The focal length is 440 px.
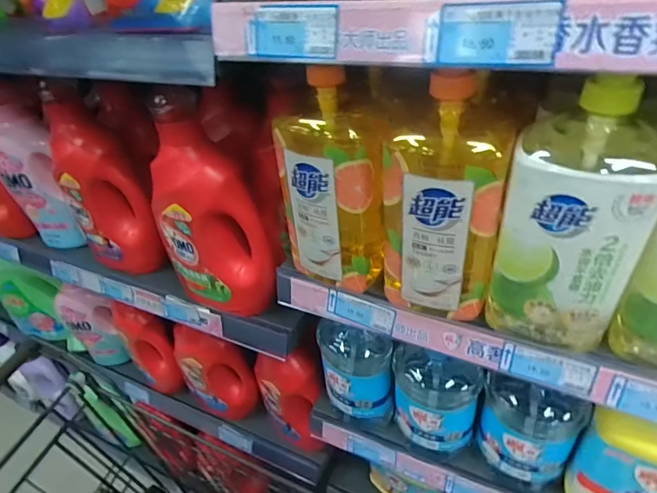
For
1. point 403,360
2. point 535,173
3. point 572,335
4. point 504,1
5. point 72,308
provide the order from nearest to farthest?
point 504,1
point 535,173
point 572,335
point 403,360
point 72,308

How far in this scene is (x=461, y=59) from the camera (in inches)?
11.74

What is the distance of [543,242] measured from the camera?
0.352m

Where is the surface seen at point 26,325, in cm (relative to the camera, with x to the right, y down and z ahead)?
(-74.9, 19.5, 108.4)

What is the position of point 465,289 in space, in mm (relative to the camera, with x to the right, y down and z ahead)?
(140, 43, 445)

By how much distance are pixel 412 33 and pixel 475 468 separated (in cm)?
60.8

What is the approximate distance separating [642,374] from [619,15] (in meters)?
0.314

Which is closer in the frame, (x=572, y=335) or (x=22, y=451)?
(x=572, y=335)

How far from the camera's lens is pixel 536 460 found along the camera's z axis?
56.1cm

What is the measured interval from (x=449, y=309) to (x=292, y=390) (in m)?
0.446

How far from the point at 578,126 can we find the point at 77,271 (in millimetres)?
788

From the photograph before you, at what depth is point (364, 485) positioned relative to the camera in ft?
2.969

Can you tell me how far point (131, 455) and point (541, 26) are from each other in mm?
967

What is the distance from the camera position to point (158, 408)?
110.7 cm

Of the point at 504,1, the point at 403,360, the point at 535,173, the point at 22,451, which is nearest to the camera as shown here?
the point at 504,1

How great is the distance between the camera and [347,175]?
0.409 m

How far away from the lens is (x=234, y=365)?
2.860ft

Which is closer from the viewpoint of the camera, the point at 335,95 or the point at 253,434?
the point at 335,95

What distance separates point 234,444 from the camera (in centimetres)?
96.8

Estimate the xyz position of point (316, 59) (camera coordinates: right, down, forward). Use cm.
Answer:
(-0.9, -14.6, 34.2)

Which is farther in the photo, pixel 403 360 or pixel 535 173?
pixel 403 360

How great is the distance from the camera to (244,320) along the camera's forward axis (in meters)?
0.644

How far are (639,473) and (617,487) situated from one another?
41mm
